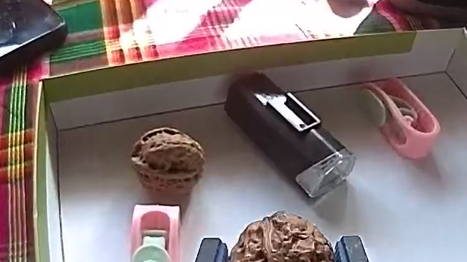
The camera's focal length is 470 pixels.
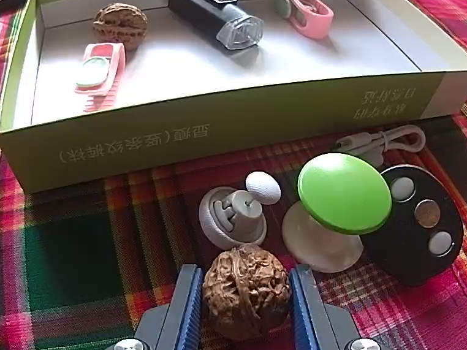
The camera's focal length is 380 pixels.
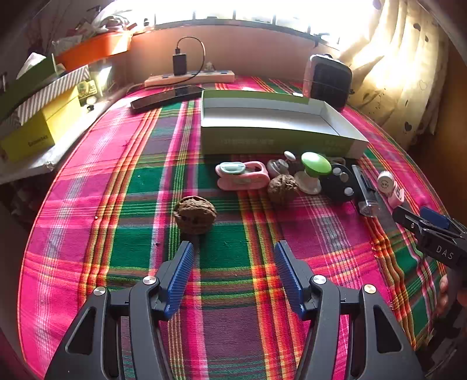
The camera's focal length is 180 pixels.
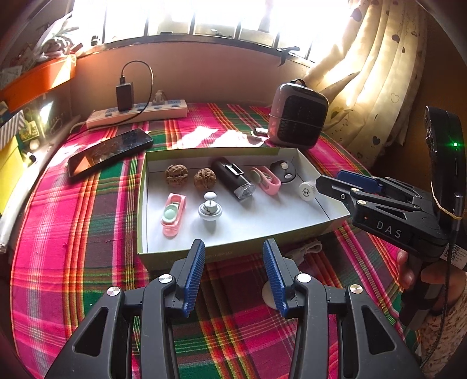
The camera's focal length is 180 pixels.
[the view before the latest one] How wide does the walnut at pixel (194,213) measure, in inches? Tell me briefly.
For the walnut at pixel (194,213), the width is 1.2in.
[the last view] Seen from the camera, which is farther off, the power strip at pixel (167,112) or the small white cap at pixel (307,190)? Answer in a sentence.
Of the pair the power strip at pixel (167,112) and the small white cap at pixel (307,190), the one farther out is the power strip.
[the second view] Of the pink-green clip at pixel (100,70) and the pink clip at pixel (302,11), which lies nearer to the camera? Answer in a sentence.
Checking the pink-green clip at pixel (100,70) against the pink clip at pixel (302,11), the one with less depth is the pink-green clip.
